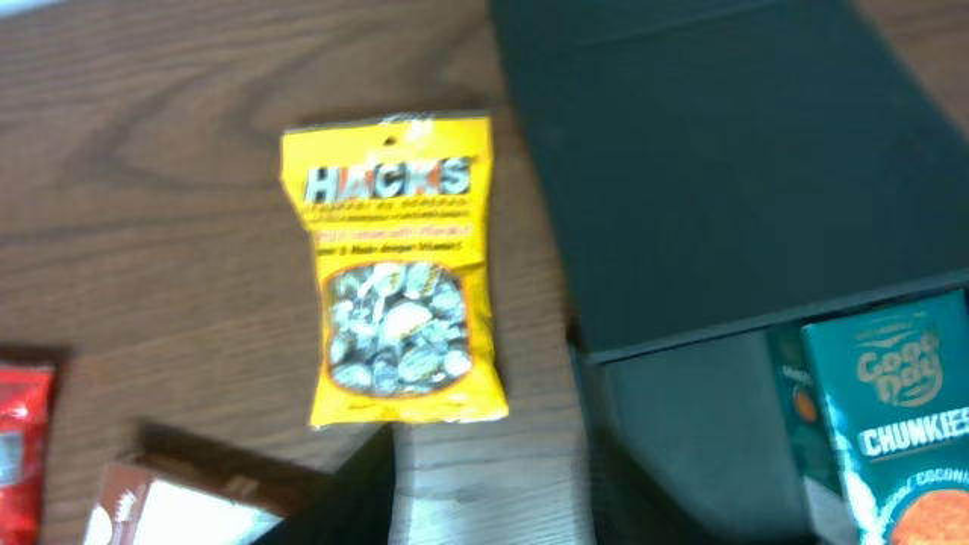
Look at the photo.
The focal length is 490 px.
Q: How far to go forward till I'm level with the yellow pack at (385, 176) (cm)?
A: around 18.4 centimeters
Q: left/right distance from the fingertips to the yellow pack at (385, 176)
Use cm.
A: 5.4 centimeters left
Q: How far is the red snack bag at (24, 380) in front of your fingers, counting only the direction they point (cm)?
A: around 14.5 centimeters
Q: How far apart sideways are the gripper tips and the red snack bag at (24, 380), and in what direction (cm)?
A: 25.7 centimeters left
